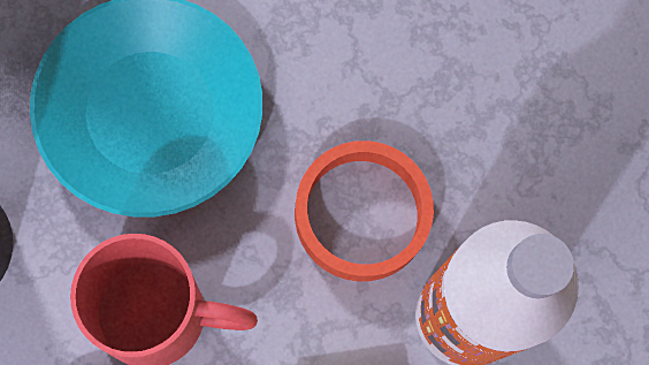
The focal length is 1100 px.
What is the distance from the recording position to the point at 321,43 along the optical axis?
30.64 inches

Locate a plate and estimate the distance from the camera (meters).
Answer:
(146, 105), 0.757 meters

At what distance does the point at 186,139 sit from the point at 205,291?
0.345 feet

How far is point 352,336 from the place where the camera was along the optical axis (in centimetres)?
73.1

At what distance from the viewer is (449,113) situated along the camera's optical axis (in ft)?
2.528

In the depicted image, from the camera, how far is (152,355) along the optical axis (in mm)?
639

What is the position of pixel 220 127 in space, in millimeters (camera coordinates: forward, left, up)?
(753, 71, 38)

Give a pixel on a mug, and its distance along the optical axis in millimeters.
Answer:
(145,302), 725 millimeters

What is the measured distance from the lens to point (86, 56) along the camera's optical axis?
29.77 inches

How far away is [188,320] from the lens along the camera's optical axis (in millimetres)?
636

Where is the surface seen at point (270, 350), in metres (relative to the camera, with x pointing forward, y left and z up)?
(0.726, 0.035, -0.111)

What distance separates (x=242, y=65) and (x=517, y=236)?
0.259 meters

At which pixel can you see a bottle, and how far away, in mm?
(497, 295), 562 mm

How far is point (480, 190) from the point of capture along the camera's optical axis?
0.759m

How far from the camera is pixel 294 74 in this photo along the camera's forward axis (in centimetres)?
77.2
